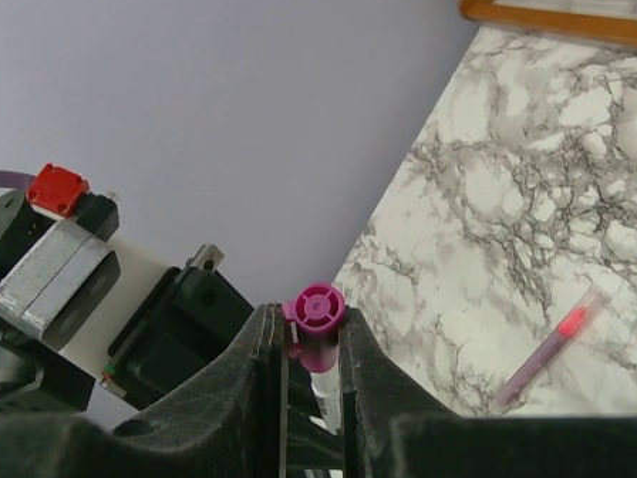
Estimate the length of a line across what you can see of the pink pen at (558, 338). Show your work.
Physical size ≈ 12.1 cm
Opposite edges: (496, 407), (600, 293)
Apparent size = √((600 - 496)² + (407 - 293)²) = 154 px
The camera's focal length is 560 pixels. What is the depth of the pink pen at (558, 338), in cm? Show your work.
Depth = focal length · physical size / apparent size = 560 · 12.1 / 154 = 44.0 cm
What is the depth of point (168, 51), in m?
0.669
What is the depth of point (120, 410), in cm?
83.3
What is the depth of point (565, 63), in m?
0.539
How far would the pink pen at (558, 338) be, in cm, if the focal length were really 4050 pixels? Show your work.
Depth = focal length · physical size / apparent size = 4050 · 12.1 / 154 = 318.2 cm
